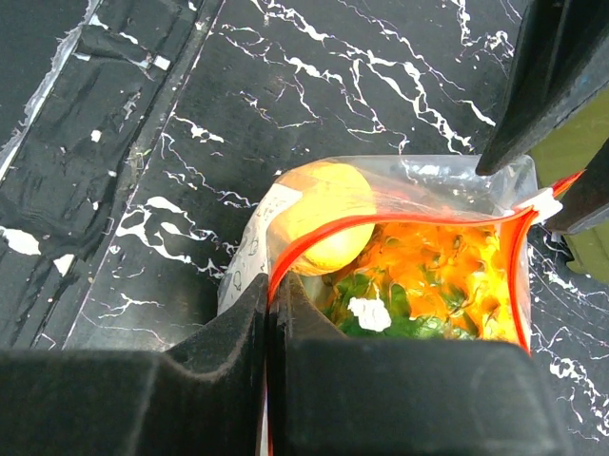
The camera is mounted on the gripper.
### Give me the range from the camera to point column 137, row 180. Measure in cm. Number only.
30.6

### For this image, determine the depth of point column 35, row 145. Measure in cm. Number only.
27.8

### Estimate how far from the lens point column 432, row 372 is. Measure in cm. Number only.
3.3

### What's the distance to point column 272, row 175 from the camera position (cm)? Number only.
34.8

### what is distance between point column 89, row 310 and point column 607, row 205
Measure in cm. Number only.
30.8

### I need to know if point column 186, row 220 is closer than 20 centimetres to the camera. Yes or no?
No

